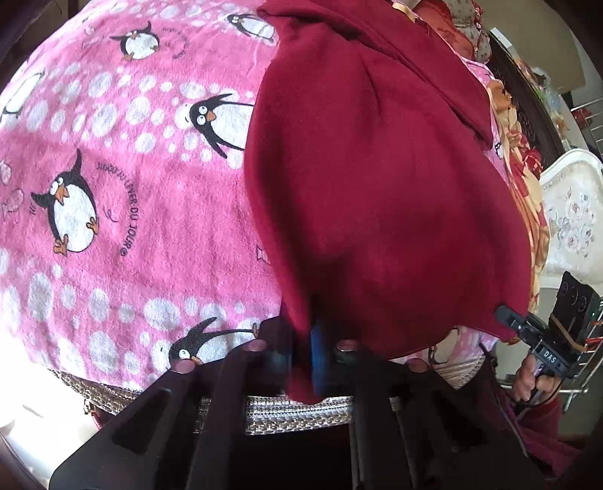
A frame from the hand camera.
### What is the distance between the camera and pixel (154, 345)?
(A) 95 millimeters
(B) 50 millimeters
A

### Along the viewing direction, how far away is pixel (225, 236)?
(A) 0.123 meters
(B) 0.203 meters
A

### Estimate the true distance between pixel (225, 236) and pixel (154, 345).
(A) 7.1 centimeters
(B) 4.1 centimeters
A

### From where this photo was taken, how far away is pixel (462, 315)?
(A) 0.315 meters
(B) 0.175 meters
B

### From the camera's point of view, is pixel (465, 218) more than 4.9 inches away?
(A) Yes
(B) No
A

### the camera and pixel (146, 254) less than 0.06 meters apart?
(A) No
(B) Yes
A

